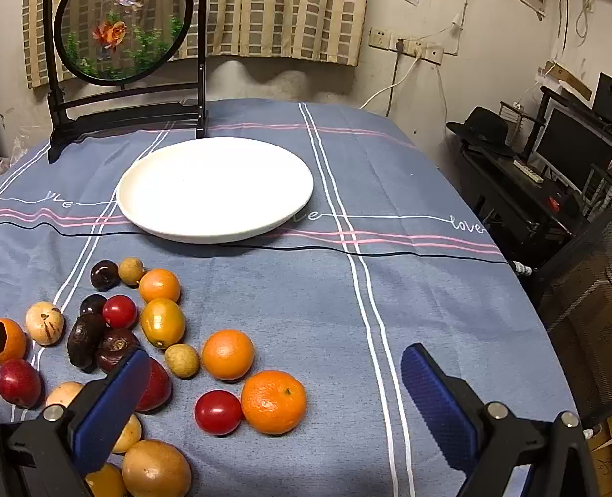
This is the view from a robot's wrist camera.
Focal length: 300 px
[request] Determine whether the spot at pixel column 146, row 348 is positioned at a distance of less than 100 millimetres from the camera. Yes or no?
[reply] No.
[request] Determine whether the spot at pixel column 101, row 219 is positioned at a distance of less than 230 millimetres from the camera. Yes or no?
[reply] No.
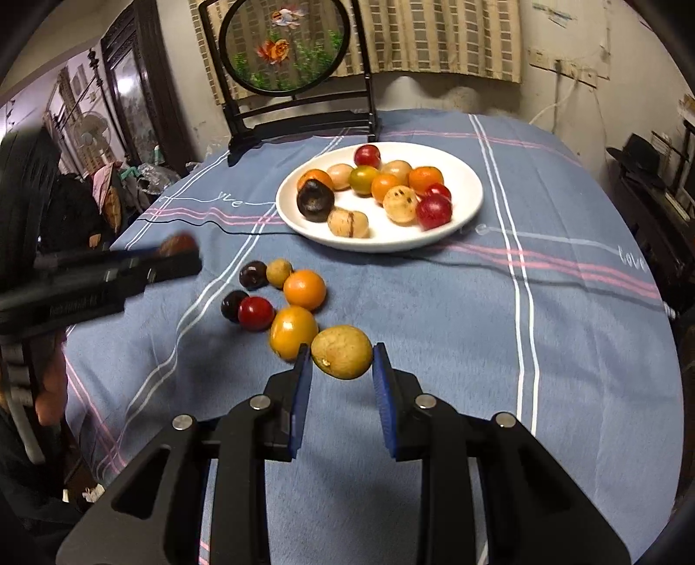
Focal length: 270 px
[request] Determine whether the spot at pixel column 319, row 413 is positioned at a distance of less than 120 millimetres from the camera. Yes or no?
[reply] No.
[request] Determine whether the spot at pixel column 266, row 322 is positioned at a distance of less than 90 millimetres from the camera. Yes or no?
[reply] No.
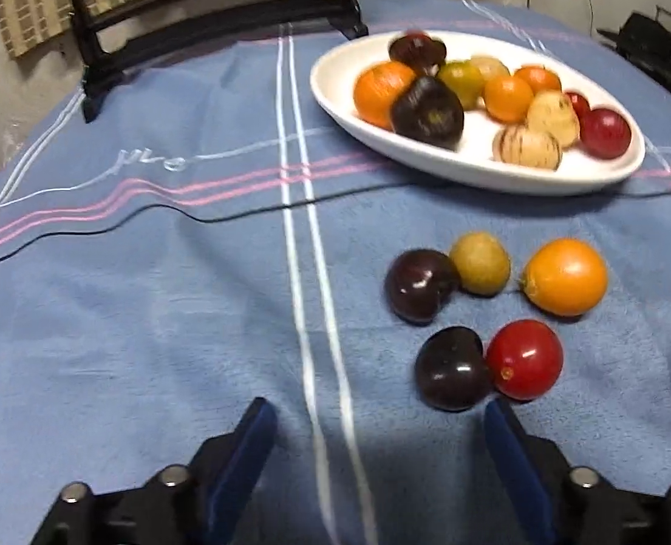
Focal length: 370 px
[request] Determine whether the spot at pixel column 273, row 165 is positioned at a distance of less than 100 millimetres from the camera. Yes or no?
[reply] No.
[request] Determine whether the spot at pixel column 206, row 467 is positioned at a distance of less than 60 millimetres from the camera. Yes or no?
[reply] No.
